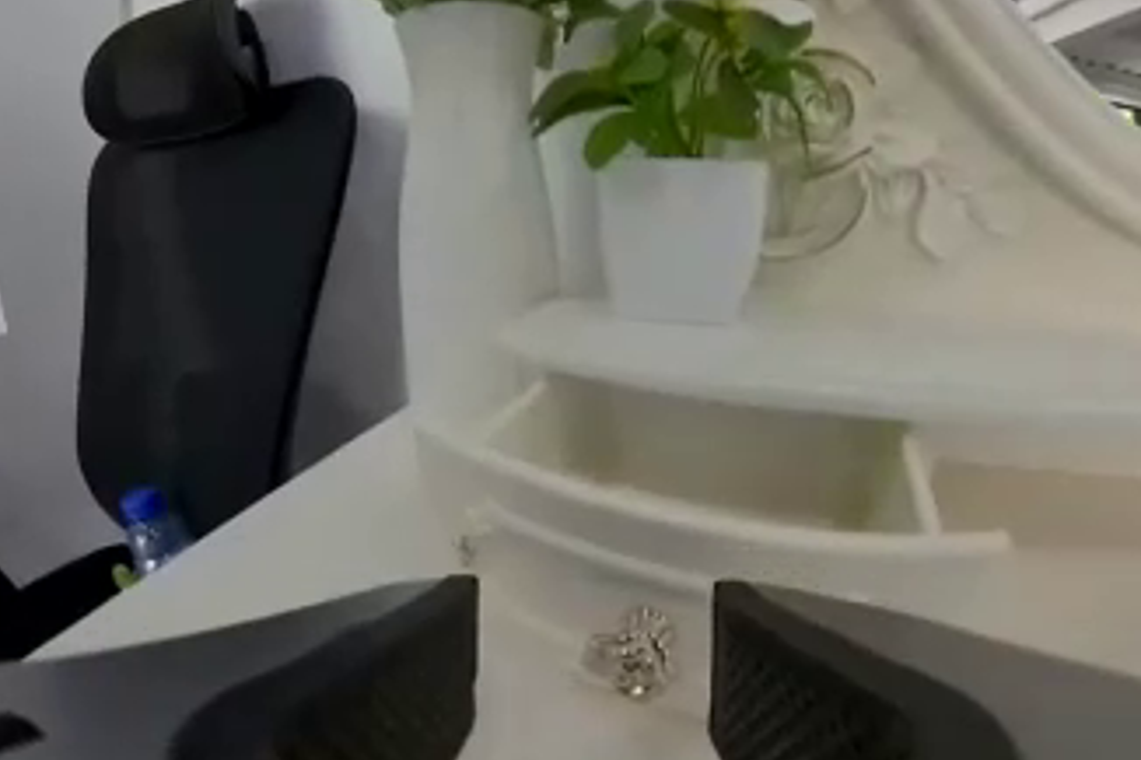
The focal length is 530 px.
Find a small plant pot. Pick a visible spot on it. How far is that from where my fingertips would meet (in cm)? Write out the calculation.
Where the fingertips would meet: at (558, 580), depth ≈ 10.7 cm
Small plant pot: at (684, 232), depth ≈ 20.1 cm
Forward = object depth - fingertip depth = 20.1 - 10.7 = 9.4 cm
Right of the fingertips ≈ 4.3 cm
Down from the fingertips ≈ -9.1 cm
Straight-line distance = sqrt(forward^2 + right^2 + down^2) = sqrt(9.4^2 + 4.3^2 + (-9.1)^2) = 13.8 cm
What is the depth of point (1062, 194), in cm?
21.8
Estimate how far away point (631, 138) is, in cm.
19.1
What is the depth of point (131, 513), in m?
0.408
